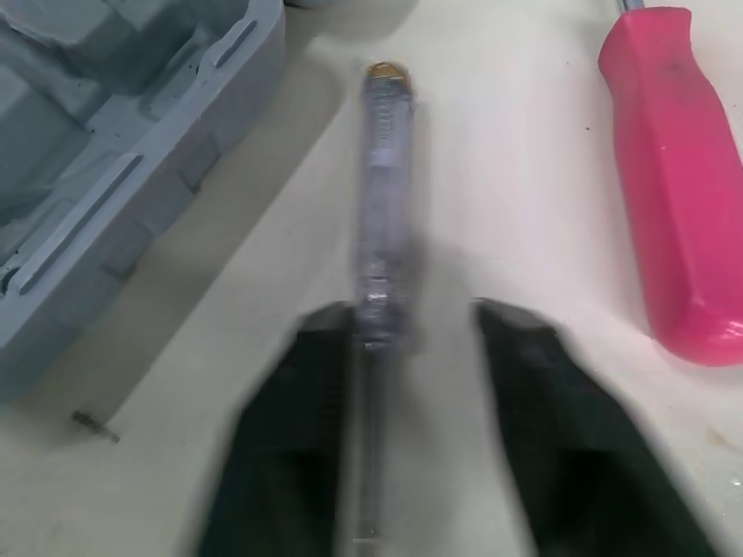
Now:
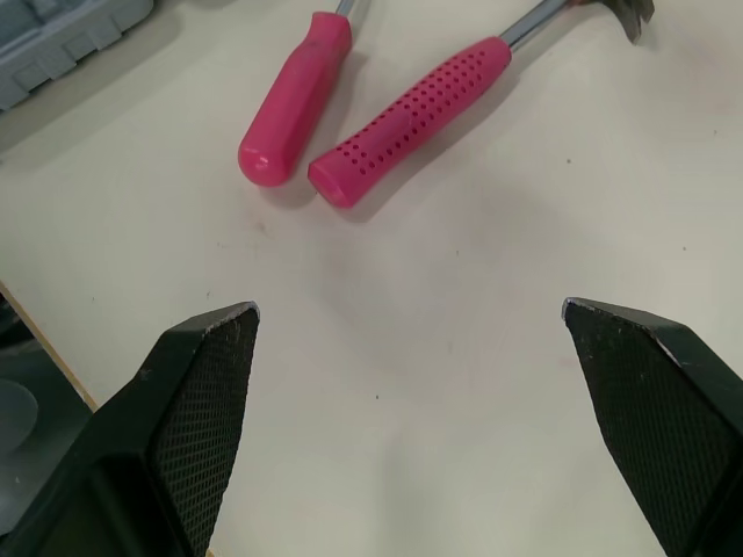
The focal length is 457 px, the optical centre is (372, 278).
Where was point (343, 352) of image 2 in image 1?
out of view
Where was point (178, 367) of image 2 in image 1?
on the gripper
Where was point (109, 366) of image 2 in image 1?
out of view
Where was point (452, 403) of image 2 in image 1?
out of view
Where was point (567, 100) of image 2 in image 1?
out of view
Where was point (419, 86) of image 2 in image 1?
out of view
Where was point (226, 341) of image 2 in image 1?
on the gripper
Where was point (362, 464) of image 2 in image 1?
out of view
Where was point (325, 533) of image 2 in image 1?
out of view
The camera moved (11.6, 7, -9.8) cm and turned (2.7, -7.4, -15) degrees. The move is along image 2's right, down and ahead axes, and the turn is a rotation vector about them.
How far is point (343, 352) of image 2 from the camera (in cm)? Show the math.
In image 1: out of view, so can't triangulate
Depth ≈ 15.4 cm
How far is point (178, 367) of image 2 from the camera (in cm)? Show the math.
In image 1: it moves with the camera, so can't triangulate
Depth ≈ 6.5 cm
